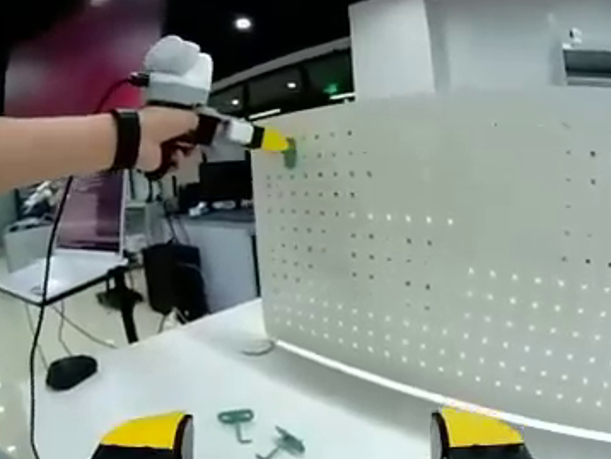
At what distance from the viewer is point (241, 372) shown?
0.504m

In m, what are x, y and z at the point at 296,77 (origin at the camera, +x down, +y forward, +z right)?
(-1.825, 4.062, -0.116)

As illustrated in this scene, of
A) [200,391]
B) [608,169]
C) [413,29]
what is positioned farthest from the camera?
[413,29]

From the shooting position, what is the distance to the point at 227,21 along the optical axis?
3461mm

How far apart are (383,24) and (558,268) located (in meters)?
2.860

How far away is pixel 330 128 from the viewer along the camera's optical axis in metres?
0.453

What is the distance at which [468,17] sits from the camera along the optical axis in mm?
2337

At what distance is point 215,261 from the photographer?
8.611ft

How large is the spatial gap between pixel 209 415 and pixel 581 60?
8.247ft

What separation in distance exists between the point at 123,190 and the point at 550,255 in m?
0.814

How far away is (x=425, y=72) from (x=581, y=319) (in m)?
2.553

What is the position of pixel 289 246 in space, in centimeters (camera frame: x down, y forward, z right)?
(2.5, 53.8, -2.4)

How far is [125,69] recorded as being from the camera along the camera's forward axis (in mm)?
625

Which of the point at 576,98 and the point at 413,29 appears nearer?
the point at 576,98

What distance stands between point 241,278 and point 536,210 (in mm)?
2311

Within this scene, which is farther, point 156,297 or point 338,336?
point 156,297

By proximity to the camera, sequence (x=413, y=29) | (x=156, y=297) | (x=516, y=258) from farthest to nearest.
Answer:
(x=156, y=297) > (x=413, y=29) > (x=516, y=258)

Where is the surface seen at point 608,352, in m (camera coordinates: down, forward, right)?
(0.120, 0.254, 0.308)

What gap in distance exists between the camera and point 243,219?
8.516ft

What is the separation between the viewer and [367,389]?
0.445 meters

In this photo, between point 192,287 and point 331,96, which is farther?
point 331,96

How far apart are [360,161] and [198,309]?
2.510 m

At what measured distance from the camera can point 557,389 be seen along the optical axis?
0.294 metres
